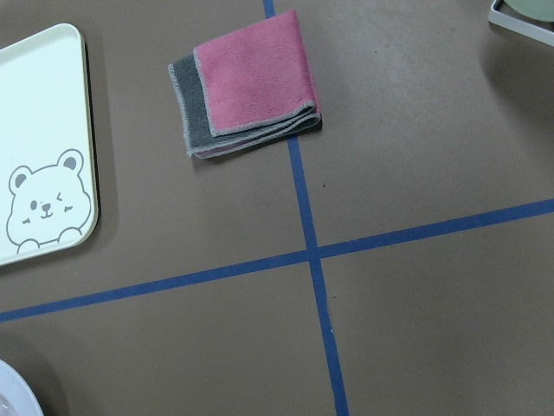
distance camera pixel x=399, y=175
Roughly 33.6 centimeters
Please determine how far apart pixel x=379, y=351 and pixel x=428, y=26 are.
Roughly 28.1 centimeters
How far from the camera would you say pixel x=380, y=165 is?
Roughly 34.2 centimeters
